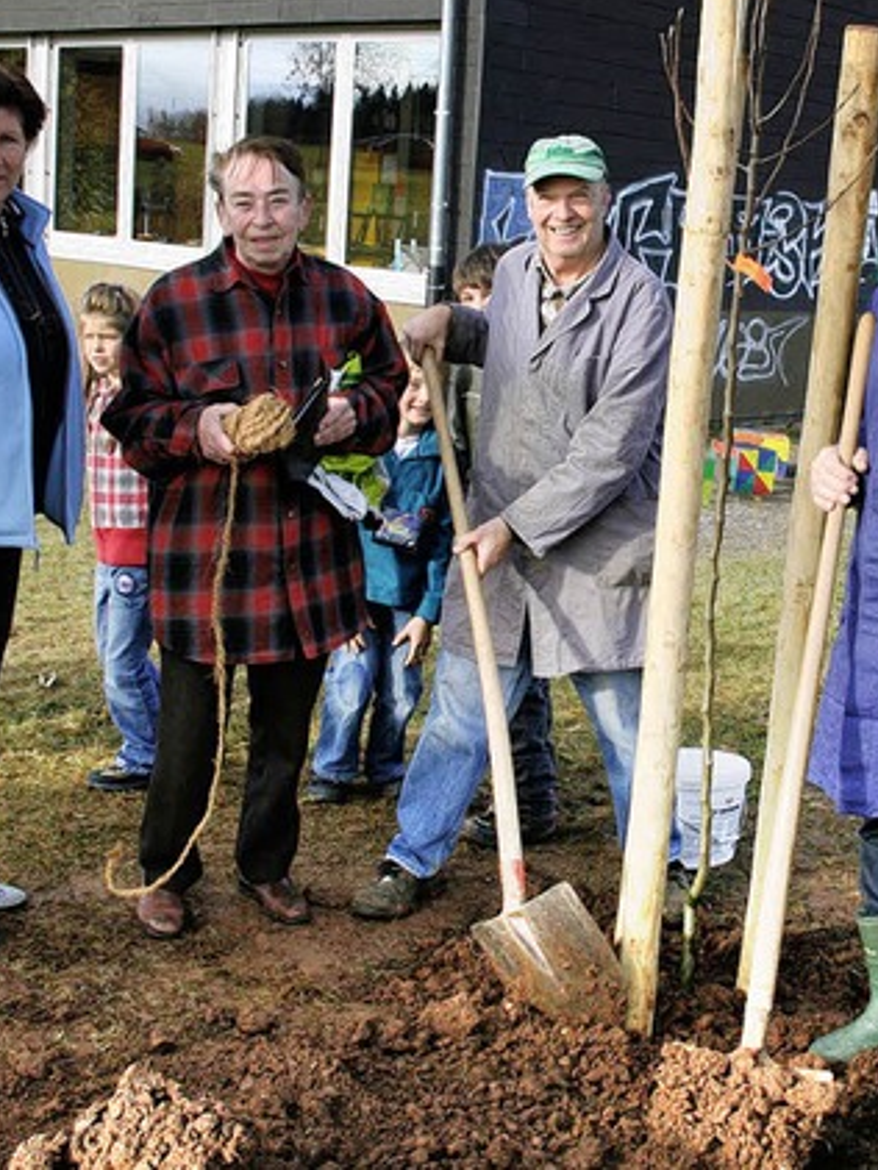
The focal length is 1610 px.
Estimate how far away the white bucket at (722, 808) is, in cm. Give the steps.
Edge pixels: (716, 749), (713, 869)
True size: about 33.4 cm
Size in pixels = sqrt((716 - 713)^2 + (869 - 749)^2) = 120 px
Distance = focal length * true size / size in pixels = 1610 * 33.4 / 120 = 448.1 cm
